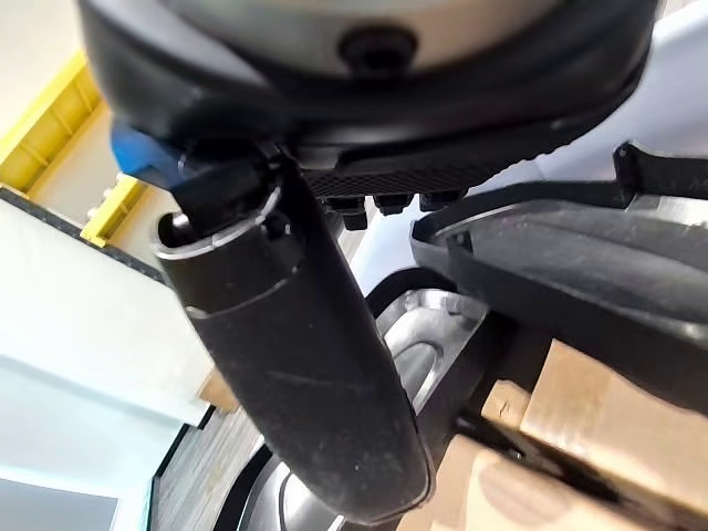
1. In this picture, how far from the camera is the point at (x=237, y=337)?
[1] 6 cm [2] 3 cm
[1]
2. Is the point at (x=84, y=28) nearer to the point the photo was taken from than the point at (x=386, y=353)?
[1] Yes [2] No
[1]
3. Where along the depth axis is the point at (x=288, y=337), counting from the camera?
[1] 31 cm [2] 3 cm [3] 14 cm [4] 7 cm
[4]
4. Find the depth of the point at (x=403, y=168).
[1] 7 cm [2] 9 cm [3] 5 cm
[1]
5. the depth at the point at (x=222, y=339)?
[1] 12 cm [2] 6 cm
[2]
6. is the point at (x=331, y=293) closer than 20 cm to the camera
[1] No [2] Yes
[2]
